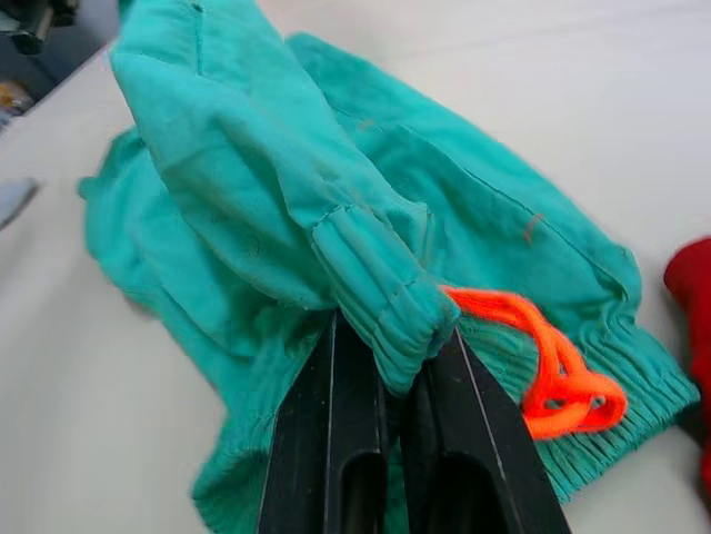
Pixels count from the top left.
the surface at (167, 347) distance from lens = 22.3 cm.
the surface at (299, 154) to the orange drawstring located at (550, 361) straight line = 6.7 cm.
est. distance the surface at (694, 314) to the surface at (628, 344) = 2.2 cm.
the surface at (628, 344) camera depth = 11.7 cm.
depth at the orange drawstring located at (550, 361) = 9.1 cm.
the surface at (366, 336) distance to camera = 6.6 cm.
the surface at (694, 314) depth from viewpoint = 12.0 cm.
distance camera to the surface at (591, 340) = 12.0 cm.
